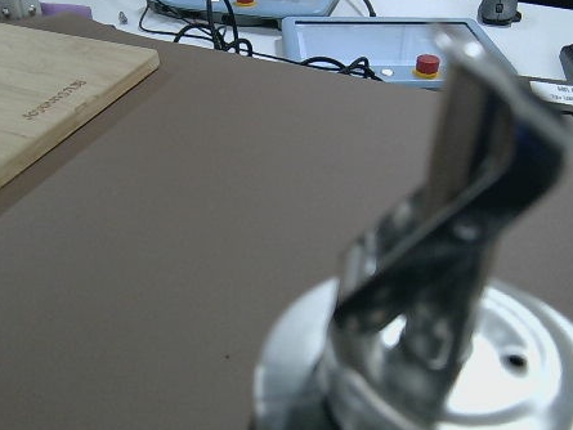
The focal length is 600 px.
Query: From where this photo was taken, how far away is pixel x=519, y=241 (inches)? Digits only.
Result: 14.4
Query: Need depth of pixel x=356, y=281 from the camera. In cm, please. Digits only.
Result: 14.4
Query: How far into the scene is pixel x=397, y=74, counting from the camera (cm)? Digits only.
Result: 73.2
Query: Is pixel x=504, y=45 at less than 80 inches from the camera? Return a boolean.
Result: True
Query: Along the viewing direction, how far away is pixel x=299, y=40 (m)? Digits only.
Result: 0.820
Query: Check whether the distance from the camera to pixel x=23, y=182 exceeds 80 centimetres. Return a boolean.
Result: False
